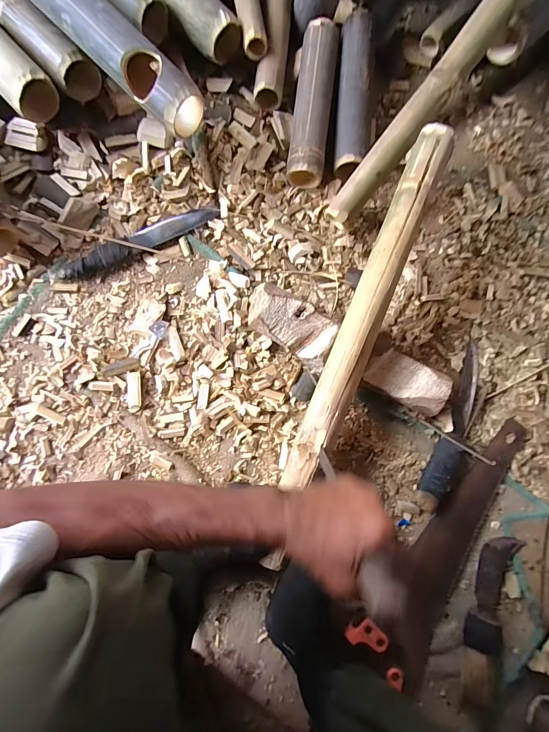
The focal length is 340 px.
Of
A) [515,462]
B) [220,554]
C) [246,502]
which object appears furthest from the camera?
[515,462]

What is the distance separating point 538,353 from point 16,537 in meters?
0.734

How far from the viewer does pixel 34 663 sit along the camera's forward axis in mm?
127

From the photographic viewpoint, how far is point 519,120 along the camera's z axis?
0.633m

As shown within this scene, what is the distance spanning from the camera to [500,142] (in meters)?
0.628

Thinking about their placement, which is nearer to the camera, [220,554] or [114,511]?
[114,511]

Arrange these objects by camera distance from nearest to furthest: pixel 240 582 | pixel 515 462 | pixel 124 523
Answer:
pixel 124 523
pixel 240 582
pixel 515 462

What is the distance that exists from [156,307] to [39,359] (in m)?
0.193

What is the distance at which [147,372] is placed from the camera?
1.773 ft

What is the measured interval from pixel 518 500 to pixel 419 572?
0.206 m

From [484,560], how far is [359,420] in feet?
0.990

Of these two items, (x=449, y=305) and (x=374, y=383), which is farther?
(x=449, y=305)

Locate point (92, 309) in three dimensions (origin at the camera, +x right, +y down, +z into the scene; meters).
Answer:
(-0.289, -0.090, 0.545)

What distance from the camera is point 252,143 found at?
0.589m

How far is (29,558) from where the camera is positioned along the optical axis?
190 mm

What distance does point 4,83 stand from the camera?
48.6 cm

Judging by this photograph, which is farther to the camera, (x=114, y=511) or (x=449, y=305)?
(x=449, y=305)

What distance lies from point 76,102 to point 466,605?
1024 millimetres

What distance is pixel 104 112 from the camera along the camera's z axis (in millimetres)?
564

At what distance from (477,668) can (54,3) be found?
110.0 cm

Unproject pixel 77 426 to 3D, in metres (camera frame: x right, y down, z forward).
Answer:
(-0.302, 0.093, 0.526)

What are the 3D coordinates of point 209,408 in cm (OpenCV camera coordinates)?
(-10.4, 6.7, 54.5)

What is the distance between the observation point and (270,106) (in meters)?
0.585
